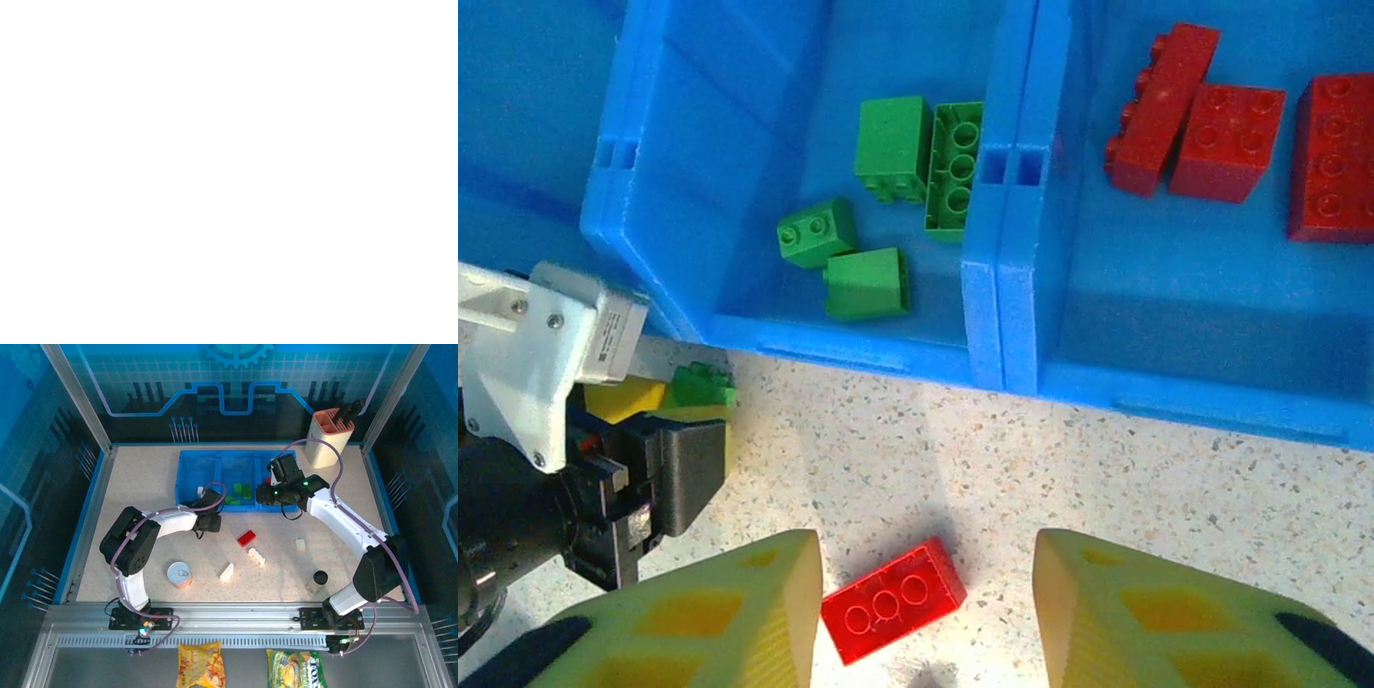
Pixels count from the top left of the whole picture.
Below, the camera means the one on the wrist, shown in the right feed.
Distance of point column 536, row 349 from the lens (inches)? 8.1 inches
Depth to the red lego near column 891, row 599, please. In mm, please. 256 millimetres
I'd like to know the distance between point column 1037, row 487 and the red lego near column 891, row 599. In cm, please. 8.5 centimetres
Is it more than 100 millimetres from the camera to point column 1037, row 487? yes
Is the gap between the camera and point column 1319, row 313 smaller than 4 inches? no
